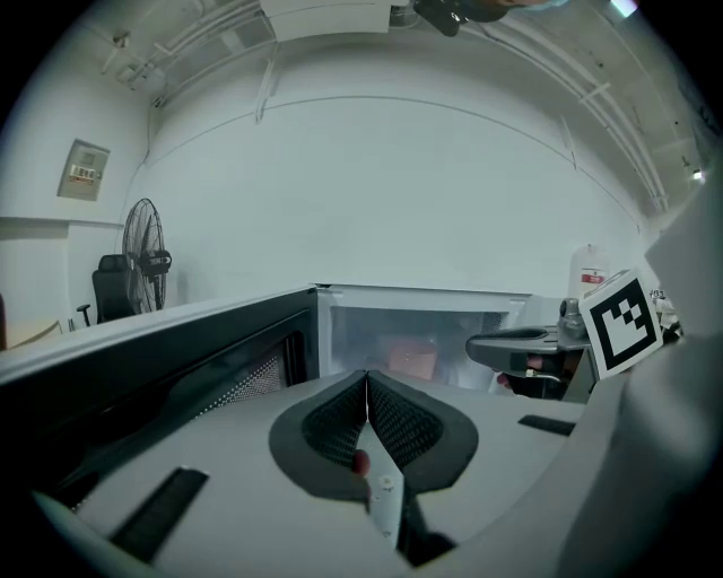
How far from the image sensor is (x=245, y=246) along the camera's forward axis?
2.828 ft

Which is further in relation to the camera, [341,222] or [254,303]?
[341,222]

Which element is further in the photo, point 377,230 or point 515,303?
point 377,230

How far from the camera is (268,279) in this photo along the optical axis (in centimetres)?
88.3

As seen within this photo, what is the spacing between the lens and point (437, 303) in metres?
0.22

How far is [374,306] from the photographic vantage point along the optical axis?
0.725 ft

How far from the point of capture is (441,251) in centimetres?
84.0

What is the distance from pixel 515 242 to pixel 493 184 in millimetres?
374

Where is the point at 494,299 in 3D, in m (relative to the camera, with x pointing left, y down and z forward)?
(-0.192, 0.017, 0.212)

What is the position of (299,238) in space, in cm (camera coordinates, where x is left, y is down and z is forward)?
(32.9, -26.0, 85.3)

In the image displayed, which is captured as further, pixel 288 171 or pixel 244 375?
pixel 288 171

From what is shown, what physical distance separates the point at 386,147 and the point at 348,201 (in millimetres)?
392

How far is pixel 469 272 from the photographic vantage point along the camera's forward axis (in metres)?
0.85

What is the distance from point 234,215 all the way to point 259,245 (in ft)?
0.91

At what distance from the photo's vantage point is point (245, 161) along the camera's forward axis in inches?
31.27

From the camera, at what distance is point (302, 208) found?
832 mm

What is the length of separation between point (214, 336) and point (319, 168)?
1.01 meters
